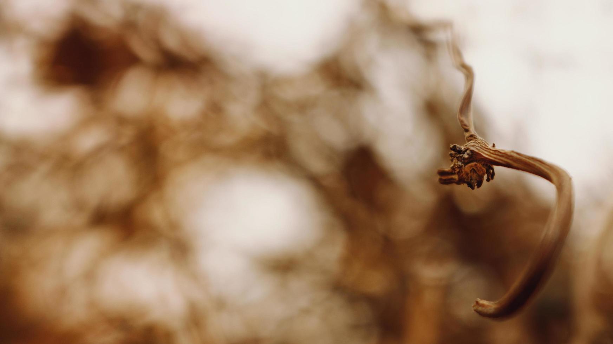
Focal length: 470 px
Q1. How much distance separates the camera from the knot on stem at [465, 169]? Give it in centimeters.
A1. 11.5 centimeters

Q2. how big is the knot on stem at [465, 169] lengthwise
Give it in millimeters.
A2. 14 millimeters

